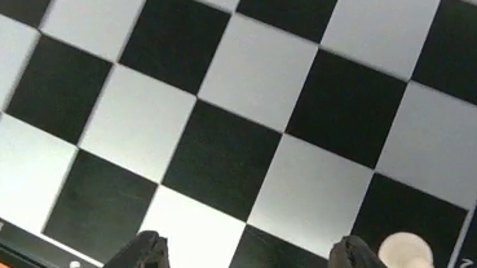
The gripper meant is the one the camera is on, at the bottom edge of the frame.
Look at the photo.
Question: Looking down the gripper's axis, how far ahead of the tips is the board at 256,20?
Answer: 9.5 centimeters.

